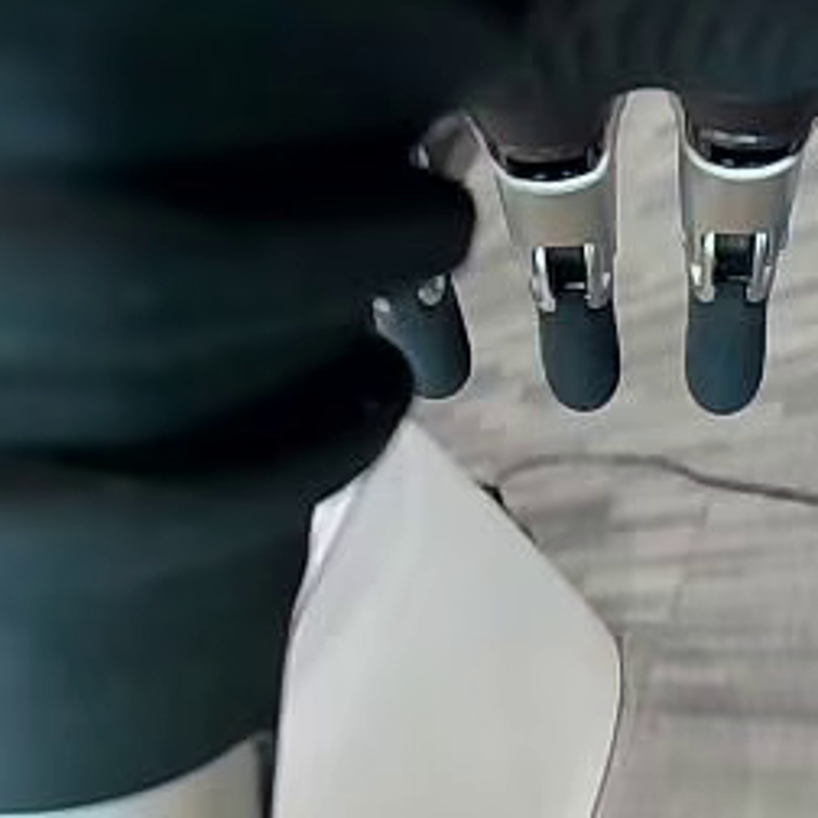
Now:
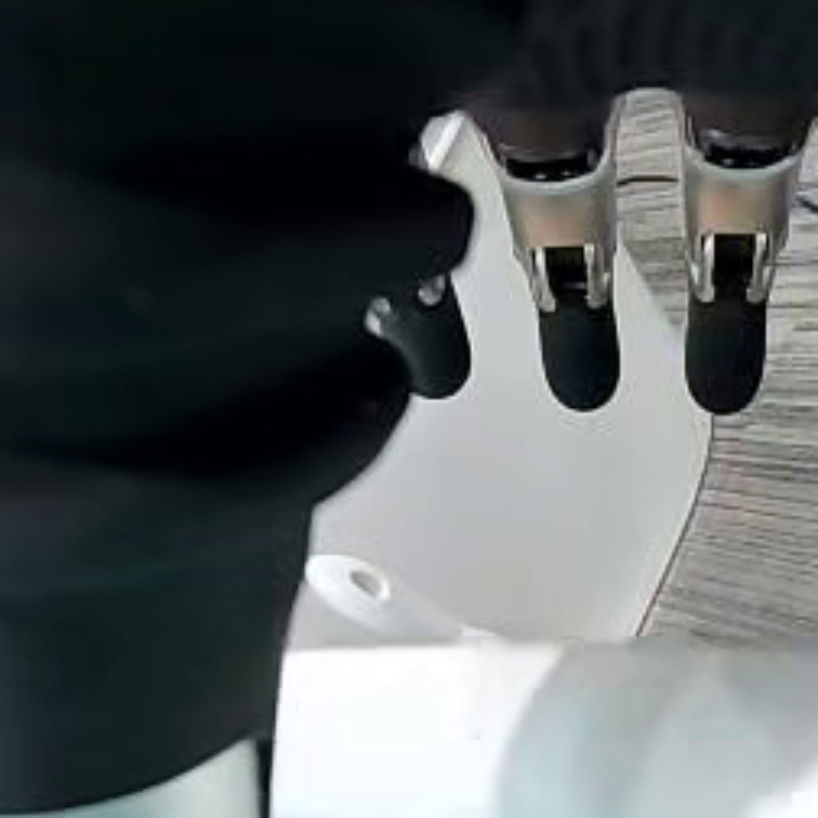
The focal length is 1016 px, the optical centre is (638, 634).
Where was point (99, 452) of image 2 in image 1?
on the gripper
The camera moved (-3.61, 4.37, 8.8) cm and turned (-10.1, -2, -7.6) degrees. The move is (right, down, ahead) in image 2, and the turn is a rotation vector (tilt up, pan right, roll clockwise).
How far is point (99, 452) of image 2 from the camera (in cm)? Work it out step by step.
Match in image 1: it moves with the camera, so can't triangulate
Estimated depth ≈ 5.4 cm
